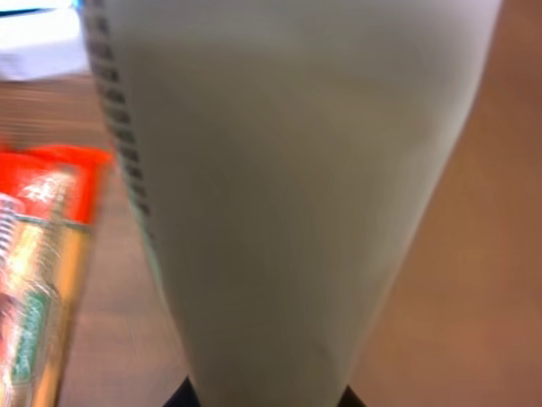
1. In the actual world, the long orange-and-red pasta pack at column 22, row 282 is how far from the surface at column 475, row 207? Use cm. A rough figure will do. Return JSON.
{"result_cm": 45}
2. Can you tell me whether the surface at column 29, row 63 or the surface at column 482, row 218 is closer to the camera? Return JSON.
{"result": "surface at column 29, row 63"}
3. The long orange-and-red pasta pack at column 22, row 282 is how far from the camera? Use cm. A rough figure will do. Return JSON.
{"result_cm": 28}
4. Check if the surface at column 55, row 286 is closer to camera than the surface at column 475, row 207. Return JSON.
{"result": true}
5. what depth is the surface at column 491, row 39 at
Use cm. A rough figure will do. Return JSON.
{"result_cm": 44}
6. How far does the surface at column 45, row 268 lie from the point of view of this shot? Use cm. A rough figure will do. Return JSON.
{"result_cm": 29}
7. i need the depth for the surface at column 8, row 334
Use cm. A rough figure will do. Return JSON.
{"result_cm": 27}
